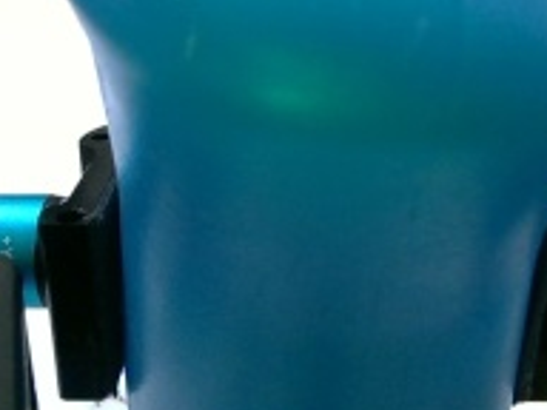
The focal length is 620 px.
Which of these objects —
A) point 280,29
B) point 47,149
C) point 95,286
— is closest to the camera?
point 280,29

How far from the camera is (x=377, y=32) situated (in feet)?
0.166

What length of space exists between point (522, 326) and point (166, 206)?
0.155 feet

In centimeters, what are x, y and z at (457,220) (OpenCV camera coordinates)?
(1.8, 0.1, 6.2)

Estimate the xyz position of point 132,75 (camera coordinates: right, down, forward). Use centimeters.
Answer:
(-1.4, -1.3, 6.0)

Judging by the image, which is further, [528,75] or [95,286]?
[95,286]

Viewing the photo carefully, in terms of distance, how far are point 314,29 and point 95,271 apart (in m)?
0.047

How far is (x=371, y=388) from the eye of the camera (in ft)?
0.239

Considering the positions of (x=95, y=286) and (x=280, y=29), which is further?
(x=95, y=286)

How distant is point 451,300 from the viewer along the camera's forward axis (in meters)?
0.069

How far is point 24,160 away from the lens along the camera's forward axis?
35.1 centimetres

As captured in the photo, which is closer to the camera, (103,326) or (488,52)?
(488,52)

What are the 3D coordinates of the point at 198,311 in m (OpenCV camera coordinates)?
(-0.009, 0.012, 0.072)

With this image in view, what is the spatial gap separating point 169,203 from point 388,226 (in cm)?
2.3

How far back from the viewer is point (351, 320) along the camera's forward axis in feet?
0.223

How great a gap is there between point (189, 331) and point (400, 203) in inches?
1.20

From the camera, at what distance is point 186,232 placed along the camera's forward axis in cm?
6.8

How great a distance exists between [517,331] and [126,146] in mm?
52

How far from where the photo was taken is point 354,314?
2.66 inches

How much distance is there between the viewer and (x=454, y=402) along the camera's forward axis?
7.7cm

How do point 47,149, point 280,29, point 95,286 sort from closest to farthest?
point 280,29, point 95,286, point 47,149

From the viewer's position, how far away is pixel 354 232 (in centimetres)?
6.2
